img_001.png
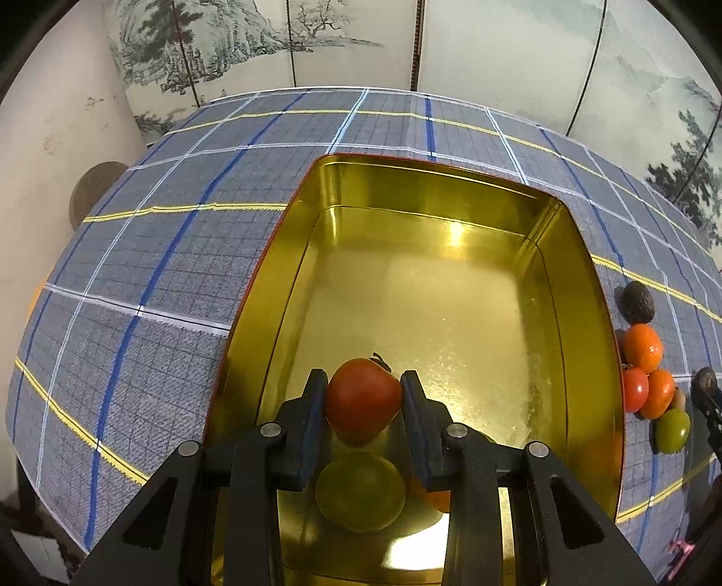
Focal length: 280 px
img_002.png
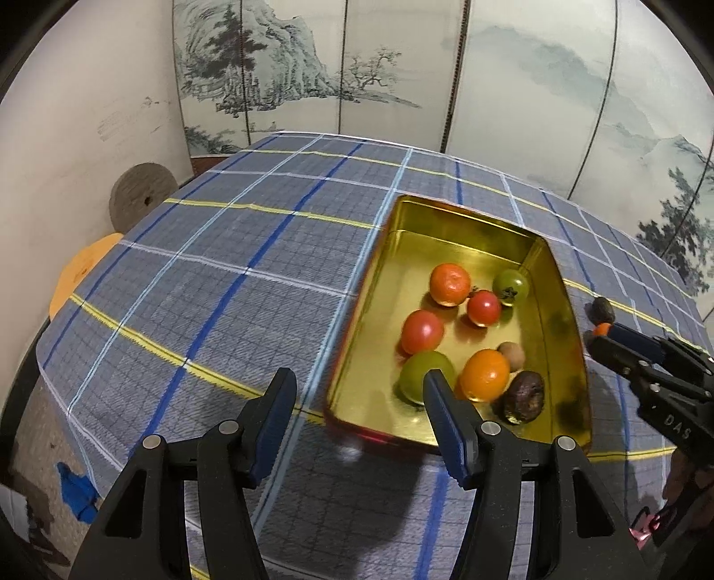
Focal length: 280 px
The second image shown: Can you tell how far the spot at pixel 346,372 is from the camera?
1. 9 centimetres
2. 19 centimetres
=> 2
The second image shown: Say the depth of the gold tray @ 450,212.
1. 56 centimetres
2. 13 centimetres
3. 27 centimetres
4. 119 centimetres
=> 3
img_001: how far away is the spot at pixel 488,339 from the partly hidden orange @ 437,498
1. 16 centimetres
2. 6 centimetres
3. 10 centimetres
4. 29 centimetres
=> 3
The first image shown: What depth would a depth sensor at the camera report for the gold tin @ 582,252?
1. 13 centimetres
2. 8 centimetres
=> 1
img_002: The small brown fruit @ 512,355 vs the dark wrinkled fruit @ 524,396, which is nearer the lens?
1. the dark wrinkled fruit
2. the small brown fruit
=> 1
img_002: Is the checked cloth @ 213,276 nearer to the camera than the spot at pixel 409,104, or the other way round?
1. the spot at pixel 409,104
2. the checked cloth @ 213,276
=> 2
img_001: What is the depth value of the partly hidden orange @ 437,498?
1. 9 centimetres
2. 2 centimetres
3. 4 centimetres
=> 1
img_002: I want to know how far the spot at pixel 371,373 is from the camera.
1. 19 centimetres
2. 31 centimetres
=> 1
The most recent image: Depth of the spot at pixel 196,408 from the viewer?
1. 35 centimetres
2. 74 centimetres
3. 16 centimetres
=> 3
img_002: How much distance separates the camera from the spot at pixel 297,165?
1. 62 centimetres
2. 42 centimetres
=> 2
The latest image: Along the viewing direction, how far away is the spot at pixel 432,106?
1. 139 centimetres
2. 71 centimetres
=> 2
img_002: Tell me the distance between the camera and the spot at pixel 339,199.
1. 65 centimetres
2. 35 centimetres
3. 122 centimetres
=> 2
